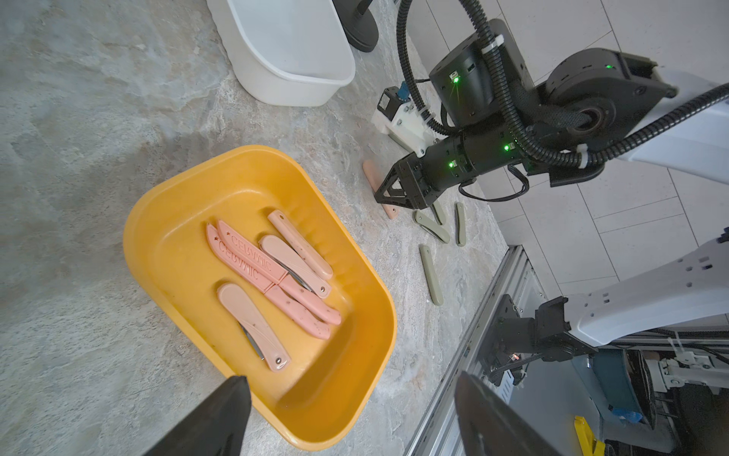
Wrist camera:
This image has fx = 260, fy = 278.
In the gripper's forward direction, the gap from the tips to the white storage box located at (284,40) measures 39 cm.
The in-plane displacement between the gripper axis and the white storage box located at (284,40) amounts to 10 cm to the left and 16 cm up.
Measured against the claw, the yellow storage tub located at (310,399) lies left.
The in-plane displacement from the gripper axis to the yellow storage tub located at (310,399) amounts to 5 cm to the left and 17 cm down.
